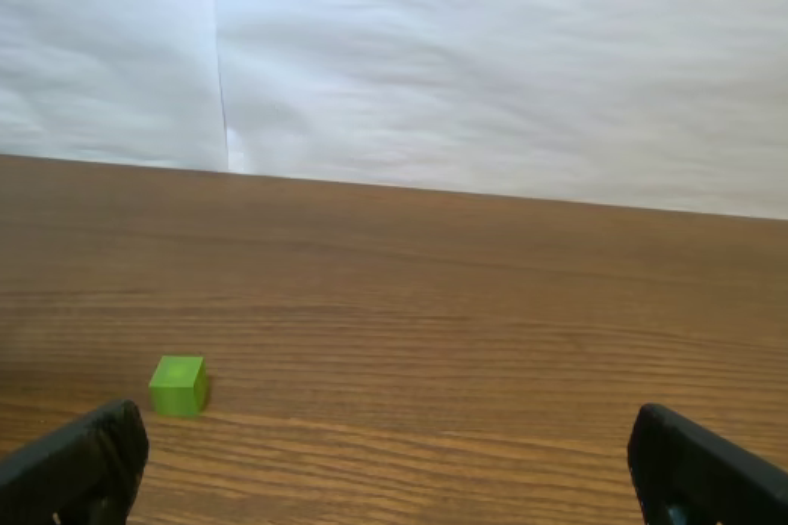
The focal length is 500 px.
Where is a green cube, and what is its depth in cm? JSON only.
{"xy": [180, 385], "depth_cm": 29.9}
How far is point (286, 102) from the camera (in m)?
0.589
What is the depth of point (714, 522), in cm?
7.4
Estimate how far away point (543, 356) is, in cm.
37.9
